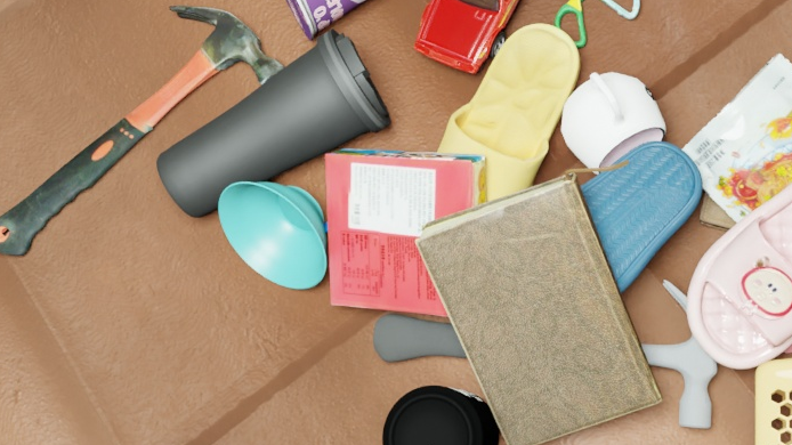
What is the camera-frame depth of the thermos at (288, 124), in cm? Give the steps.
Edge pixels: (160, 178), (369, 73)
Actual span across the line of sight: about 22.2 cm
Span in the image = sqrt((369 - 160)^2 + (178 - 73)^2) = 234 px
Focal length: about 1050 px
Distance = focal length * actual span / span in the image = 1050 * 22.2 / 234 = 99.6 cm
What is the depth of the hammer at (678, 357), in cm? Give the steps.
Edge pixels: (373, 327), (711, 401)
Actual span across the line of sight: about 31.4 cm
Span in the image = sqrt((711 - 373)^2 + (401 - 327)^2) = 346 px
Distance = focal length * actual span / span in the image = 1050 * 31.4 / 346 = 95.3 cm
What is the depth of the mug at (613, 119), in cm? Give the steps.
Edge pixels: (562, 136), (651, 93)
Actual span across the line of sight: about 9.0 cm
Span in the image = sqrt((651 - 562)^2 + (136 - 93)^2) = 99 px
Distance = focal length * actual span / span in the image = 1050 * 9.0 / 99 = 95.5 cm
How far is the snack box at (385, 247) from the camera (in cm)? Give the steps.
Edge pixels: (407, 152), (407, 313)
Actual span across the line of sight: about 14.6 cm
Span in the image = 313 - 152 = 161 px
Distance = focal length * actual span / span in the image = 1050 * 14.6 / 161 = 95.2 cm
